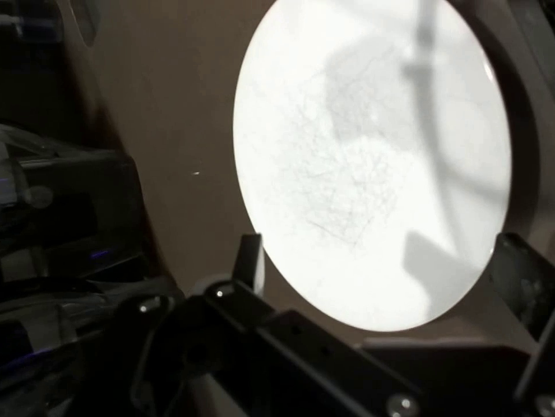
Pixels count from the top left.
What depth would a depth sensor at the camera report for the dark blender-like appliance at 44,214 in inches? Round it.
Its depth is about 20in.
Say the depth of the spot at pixel 213,52. (in inches) Round it.
That's 14in.
Say whether the spot at pixel 245,223 is located less than 26in from the camera that shot this.
Yes.
In this picture, how far from the camera is the spot at pixel 39,42 in inches? Round it.
I'd say 26in.
Let me know the depth of the spot at pixel 207,388. (in inches) Round it.
21in from the camera.
Is the spot at pixel 2,160 located more distant from the camera compared to the spot at pixel 287,36?
Yes.
